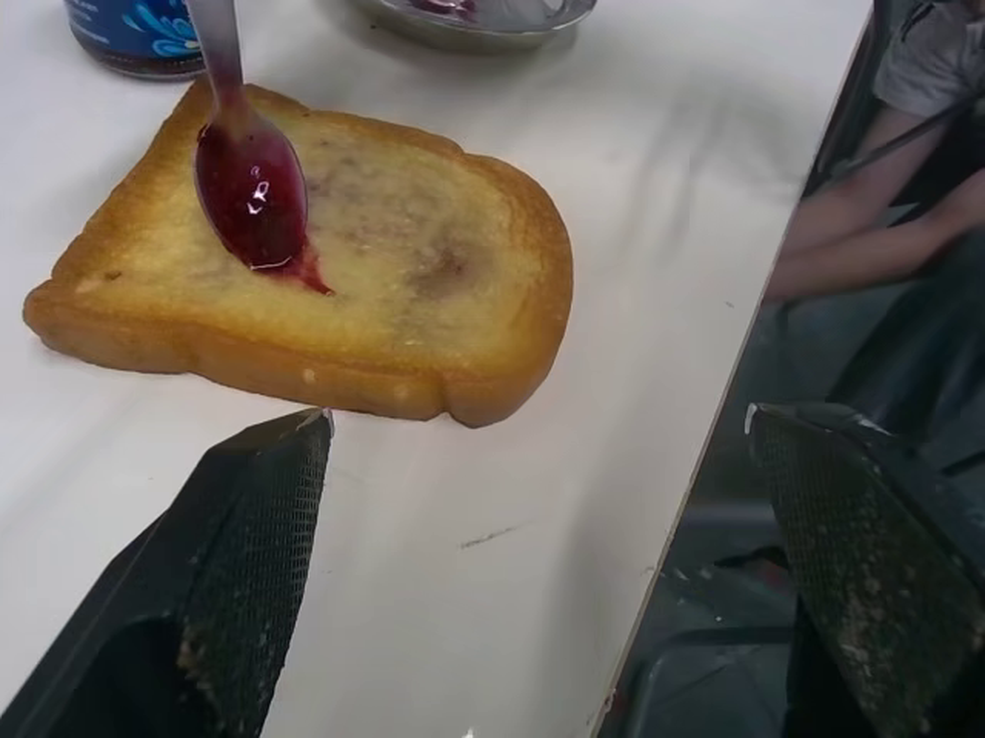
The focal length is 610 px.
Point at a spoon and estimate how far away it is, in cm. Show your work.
Pixel: (248, 168)
Edges: (195, 161), (288, 140)
Apparent span = sqrt((288 - 195)^2 + (161 - 140)^2) = 95 px
Physical span ≈ 2.4 cm
Depth = focal length * physical span / apparent span = 610 * 2.4 / 95 = 15.4 cm
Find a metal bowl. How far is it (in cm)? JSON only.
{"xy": [459, 26], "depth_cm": 26.7}
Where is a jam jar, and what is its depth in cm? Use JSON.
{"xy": [139, 37], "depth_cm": 21.8}
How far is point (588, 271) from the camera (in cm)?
22.4
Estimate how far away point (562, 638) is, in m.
0.148
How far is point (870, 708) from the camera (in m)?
0.073
